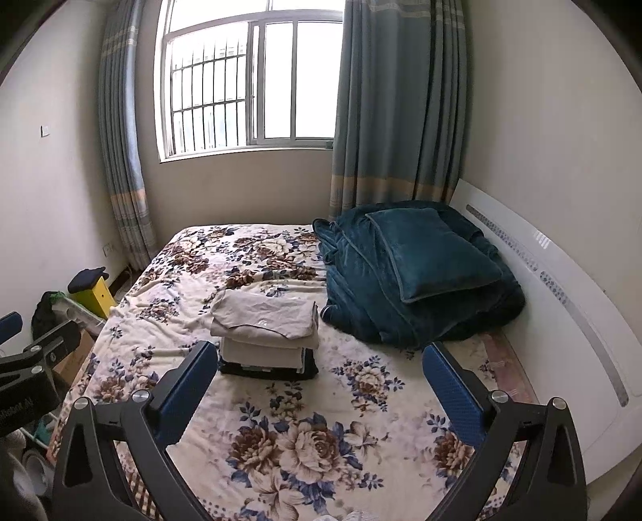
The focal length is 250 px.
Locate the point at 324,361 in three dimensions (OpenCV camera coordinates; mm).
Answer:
(2, 343, 898)

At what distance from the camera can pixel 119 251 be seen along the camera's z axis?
2.611 metres

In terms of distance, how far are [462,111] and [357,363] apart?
2.117m

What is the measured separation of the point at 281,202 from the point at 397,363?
6.852 feet

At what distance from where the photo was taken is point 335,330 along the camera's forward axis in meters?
1.034

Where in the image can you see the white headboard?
[562, 305]

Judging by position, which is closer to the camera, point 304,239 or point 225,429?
point 225,429

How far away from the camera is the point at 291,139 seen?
2.306m

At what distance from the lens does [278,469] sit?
21.22 inches

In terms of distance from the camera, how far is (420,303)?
2.641 ft

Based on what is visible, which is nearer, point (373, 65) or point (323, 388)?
point (323, 388)

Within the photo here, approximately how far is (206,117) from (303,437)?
3062mm

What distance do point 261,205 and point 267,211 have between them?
0.088 m

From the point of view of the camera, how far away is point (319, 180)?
238.5cm

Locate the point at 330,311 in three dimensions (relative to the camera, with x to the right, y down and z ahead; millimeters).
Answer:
(27, 173, 1055)

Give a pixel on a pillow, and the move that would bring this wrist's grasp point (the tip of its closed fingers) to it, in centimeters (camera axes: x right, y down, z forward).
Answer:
(421,273), offset (35.6, -3.1, 72.6)

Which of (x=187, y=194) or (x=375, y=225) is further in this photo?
(x=187, y=194)

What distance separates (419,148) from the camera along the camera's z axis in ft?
6.067

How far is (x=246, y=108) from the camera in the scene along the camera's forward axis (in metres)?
2.138
